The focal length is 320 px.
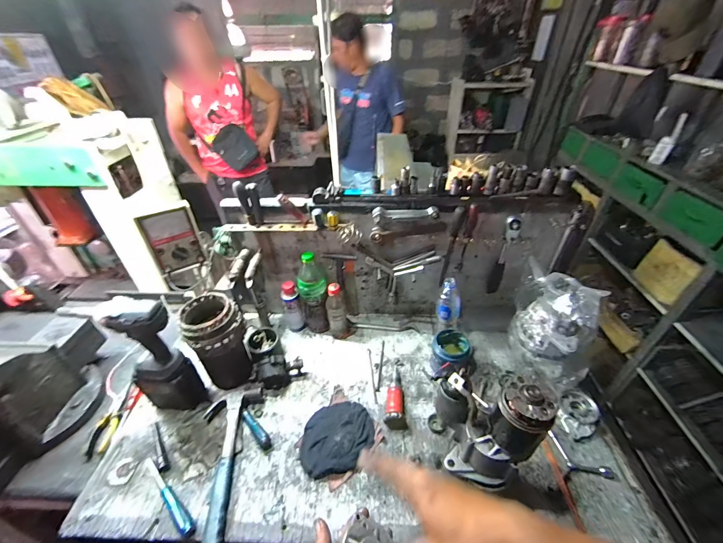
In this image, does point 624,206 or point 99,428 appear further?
point 624,206

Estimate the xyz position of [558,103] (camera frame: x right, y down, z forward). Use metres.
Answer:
(1.306, -1.115, 2.106)

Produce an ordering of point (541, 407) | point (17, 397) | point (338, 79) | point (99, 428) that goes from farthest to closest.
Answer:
point (338, 79)
point (99, 428)
point (17, 397)
point (541, 407)

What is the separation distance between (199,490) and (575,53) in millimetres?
2682

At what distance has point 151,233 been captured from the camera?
0.77 metres

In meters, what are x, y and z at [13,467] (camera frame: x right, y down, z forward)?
(-0.785, 0.442, 0.717)

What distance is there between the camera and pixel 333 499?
24.90 inches

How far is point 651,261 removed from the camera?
1378 millimetres

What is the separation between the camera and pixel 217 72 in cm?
177.2

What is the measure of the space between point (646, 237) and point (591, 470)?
136.9cm

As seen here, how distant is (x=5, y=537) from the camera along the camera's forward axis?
0.91 metres

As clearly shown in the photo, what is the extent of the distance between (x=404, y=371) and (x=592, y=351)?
1.36 m

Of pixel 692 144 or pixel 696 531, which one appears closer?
pixel 696 531

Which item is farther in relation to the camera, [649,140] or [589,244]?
[589,244]

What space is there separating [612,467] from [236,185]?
101.6 cm

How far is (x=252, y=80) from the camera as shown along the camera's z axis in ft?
6.50

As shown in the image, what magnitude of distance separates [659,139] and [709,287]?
0.72m

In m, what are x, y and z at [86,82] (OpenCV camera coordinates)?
(-0.996, -0.684, 1.150)

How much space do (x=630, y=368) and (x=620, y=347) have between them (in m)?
0.10

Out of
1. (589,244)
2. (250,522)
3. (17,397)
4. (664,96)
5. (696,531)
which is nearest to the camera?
(250,522)

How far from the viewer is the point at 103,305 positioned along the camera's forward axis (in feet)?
2.03

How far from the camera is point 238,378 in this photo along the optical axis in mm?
839

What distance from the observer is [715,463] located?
111.2cm
